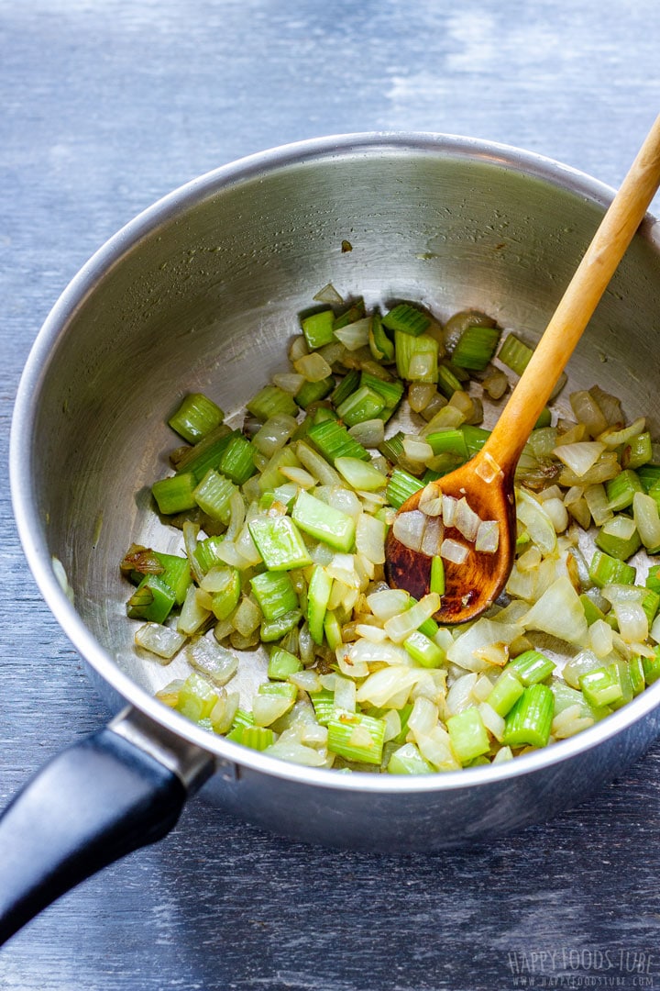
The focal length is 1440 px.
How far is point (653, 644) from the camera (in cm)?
48.4
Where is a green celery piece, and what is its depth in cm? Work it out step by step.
Pixel: (318, 602)
Edge pixels: (314, 642), (321, 565)
Apparent size = sqrt((321 - 314)**2 + (642 - 565)**2) = 77 px
Actual size ~ 2.6 cm
Distance = focal length * actual size / apparent size = 1440 * 2.6 / 77 = 48.6 cm
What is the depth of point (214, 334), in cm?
54.6
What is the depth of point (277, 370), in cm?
56.0
